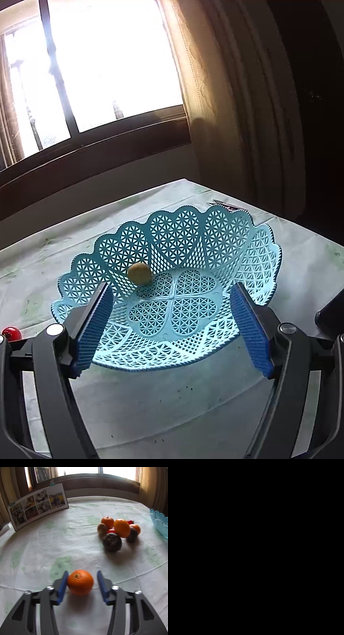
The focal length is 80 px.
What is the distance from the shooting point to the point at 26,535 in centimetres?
23.4

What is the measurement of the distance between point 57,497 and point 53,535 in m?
0.229

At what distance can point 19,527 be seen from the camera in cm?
27.4

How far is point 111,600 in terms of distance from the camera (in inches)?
2.43

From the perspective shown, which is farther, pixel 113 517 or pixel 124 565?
pixel 113 517

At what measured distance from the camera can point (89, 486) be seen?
0.559m

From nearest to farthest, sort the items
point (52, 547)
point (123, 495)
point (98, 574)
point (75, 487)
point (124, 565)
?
1. point (98, 574)
2. point (124, 565)
3. point (52, 547)
4. point (75, 487)
5. point (123, 495)

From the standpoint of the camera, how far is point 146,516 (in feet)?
0.935

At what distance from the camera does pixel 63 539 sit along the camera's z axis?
0.197 m

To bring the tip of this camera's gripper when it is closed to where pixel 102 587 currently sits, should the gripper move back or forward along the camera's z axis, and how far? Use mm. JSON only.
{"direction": "back", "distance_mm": 47}

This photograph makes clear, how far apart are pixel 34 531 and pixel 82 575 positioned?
24.9cm

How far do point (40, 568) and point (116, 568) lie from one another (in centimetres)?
15.4

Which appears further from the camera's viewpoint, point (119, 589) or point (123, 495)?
point (123, 495)

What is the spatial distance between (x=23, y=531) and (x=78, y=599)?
12.89 inches

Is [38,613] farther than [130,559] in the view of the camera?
No

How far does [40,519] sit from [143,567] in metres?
0.409

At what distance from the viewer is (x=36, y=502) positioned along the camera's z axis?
0.865 ft

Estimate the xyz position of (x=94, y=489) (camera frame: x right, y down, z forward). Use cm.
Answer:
(10.6, -57.5, 58.2)

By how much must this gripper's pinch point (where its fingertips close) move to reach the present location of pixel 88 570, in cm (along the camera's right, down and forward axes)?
(1.1, -0.2, 1.0)

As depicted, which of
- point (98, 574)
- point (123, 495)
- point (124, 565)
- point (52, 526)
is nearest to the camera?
point (98, 574)

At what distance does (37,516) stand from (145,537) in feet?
1.418

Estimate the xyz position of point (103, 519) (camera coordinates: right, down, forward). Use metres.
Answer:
(0.053, -0.085, 0.201)

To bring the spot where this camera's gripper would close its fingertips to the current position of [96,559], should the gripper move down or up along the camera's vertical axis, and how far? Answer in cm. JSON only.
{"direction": "up", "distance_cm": 2.1}

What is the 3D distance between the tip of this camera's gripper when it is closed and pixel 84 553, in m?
0.048

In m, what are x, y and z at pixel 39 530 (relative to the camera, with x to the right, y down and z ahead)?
(-0.153, -0.072, 0.240)

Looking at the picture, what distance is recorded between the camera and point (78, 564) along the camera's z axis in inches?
5.86

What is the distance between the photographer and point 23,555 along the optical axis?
17.2cm
